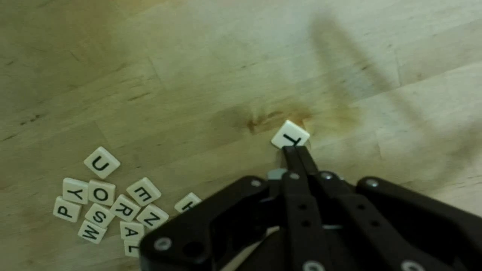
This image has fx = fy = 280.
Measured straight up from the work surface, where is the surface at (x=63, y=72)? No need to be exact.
0 centimeters.

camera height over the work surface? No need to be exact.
17 centimeters.

